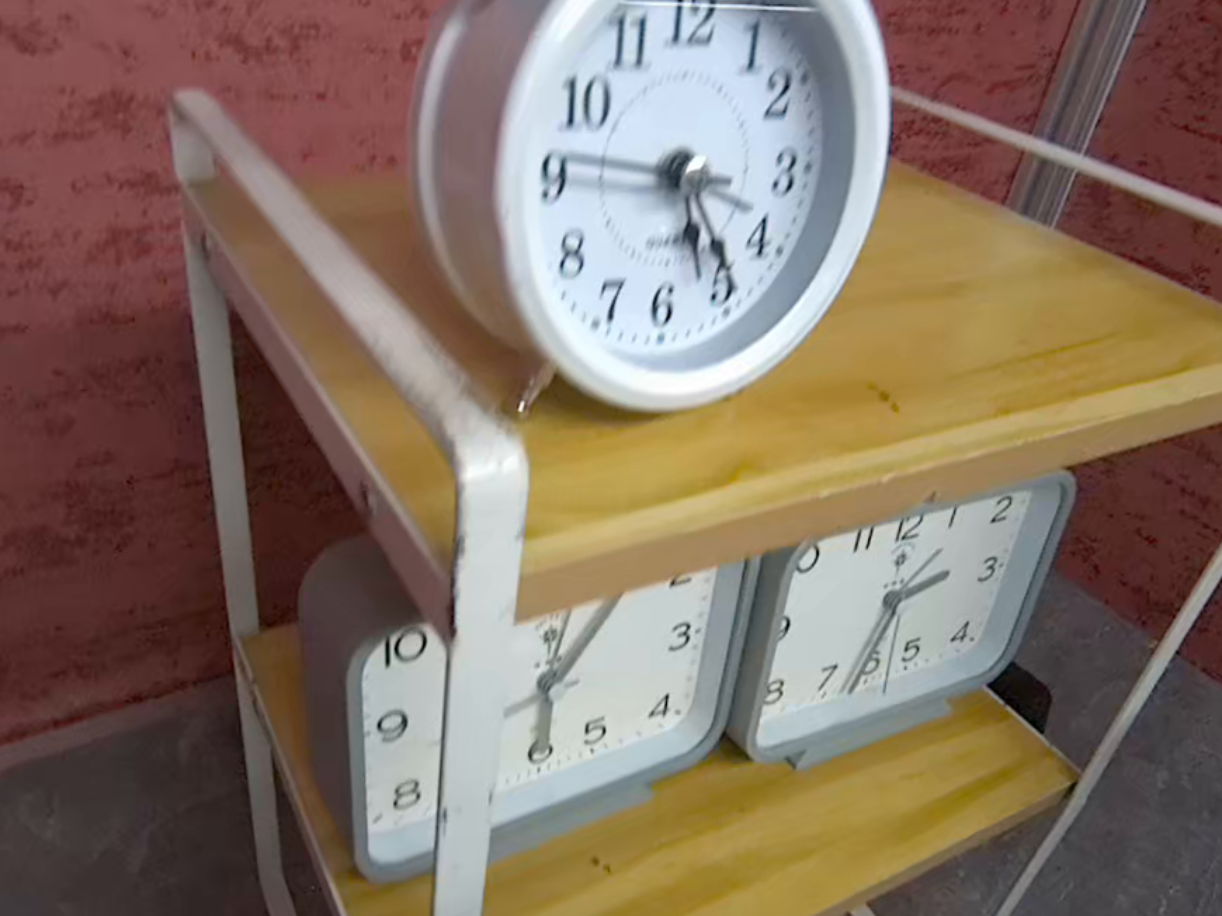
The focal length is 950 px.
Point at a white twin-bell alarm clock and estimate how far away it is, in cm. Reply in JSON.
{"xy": [646, 132], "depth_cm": 17.2}
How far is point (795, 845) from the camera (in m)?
0.342
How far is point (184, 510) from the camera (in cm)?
54.6
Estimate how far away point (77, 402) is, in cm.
47.9
